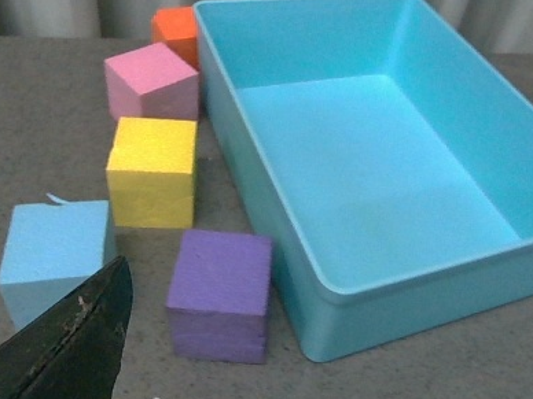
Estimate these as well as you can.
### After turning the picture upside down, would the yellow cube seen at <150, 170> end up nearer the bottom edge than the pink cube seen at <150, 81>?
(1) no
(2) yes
1

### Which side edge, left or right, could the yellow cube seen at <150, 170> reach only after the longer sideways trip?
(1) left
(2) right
2

